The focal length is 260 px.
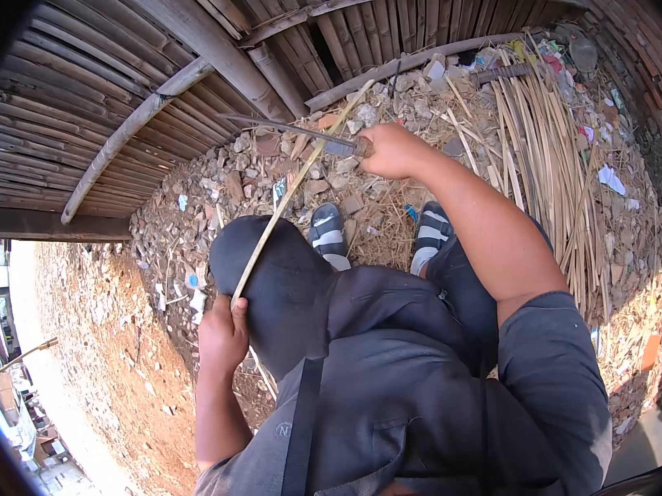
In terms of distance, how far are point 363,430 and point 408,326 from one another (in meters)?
0.195

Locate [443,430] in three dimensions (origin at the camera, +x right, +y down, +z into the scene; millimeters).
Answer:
(94, 159, 162)

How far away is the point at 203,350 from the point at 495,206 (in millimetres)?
440

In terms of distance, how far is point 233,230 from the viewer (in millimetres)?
386

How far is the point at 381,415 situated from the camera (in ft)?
0.686

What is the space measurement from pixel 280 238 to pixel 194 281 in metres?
0.671

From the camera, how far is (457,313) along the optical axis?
0.354 meters

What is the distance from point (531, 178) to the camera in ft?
1.870

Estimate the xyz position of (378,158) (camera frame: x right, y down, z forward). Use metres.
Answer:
(0.066, -0.126, 0.338)

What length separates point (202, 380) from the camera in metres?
0.305

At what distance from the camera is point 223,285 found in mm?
388

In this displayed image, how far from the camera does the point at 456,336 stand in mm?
337

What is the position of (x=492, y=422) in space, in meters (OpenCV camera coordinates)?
(0.134, 0.150, 0.145)

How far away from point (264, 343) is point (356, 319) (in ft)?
0.572

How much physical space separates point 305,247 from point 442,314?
244 millimetres

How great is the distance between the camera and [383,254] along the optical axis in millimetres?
706

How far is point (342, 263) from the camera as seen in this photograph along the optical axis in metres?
0.664
